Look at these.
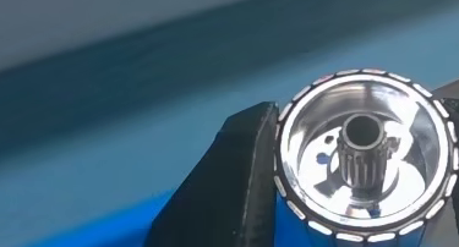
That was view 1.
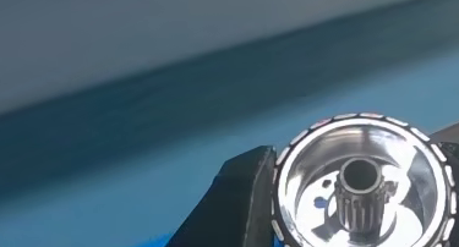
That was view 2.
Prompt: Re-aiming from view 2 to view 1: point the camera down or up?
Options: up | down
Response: down

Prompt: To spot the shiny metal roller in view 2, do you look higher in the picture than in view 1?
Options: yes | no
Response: no

